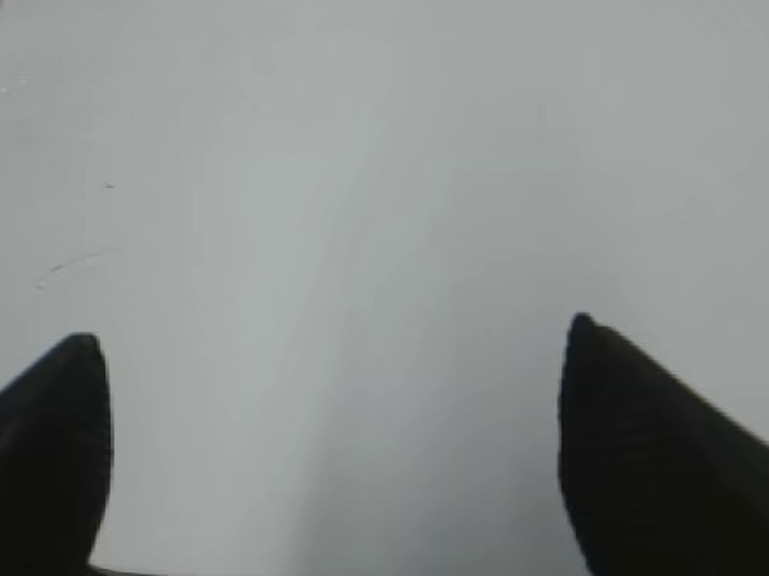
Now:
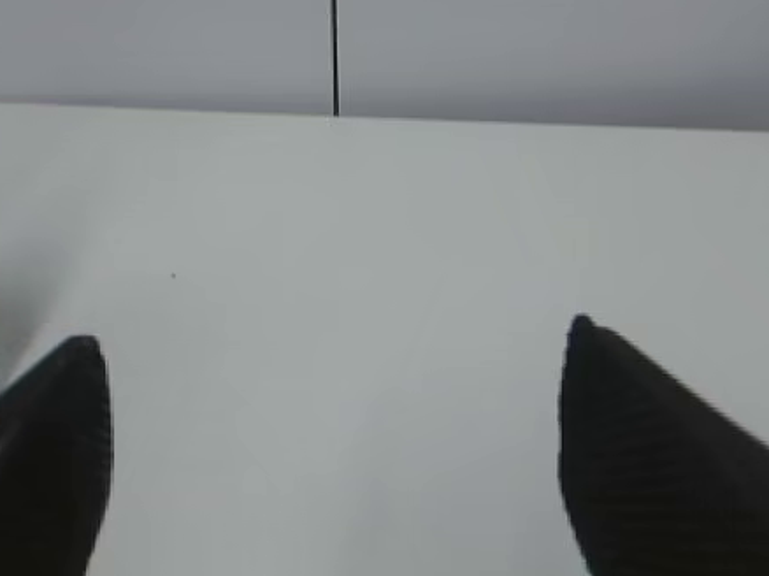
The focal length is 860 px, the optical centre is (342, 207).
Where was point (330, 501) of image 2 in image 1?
[317, 88]
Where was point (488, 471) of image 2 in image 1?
[459, 60]
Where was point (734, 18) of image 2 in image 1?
out of view
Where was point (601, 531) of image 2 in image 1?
on the gripper
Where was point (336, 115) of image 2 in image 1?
out of view
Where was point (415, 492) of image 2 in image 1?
[392, 79]
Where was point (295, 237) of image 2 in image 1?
out of view
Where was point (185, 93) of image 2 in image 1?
out of view
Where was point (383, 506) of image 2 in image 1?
[364, 91]
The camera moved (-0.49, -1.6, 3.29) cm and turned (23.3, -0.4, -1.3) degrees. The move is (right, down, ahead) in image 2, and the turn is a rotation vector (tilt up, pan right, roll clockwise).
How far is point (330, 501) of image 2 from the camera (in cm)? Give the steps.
In image 1: (317, 88)
Lens distortion: small
Corrected for the turn = (317, 88) rotated by (-23.3, 0.4, 1.3) degrees = (321, 444)
Shift in y = 444 - 501 = -57 px
Pixels from centre = 444 - 207 = 237 px
Depth = (focal length * move down - pixels from centre * move ahead) / shift = (860 * (-1.6) - 237 * 3.29) / (-57) = (-1376 - 779.73) / (-57) = -2155.73 / (-57) = 37.8 cm
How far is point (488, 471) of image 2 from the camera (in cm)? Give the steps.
In image 1: (459, 60)
Lens distortion: small
Corrected for the turn = (459, 60) rotated by (-23.3, 0.4, 1.3) degrees = (466, 418)
Shift in y = 418 - 471 = -53 px
Pixels from centre = 418 - 207 = 211 px
Depth = (focal length * move down - pixels from centre * move ahead) / shift = (860 * (-1.6) - 211 * 3.29) / (-53) = (-1376 - 694.19) / (-53) = -2070.19 / (-53) = 39.1 cm
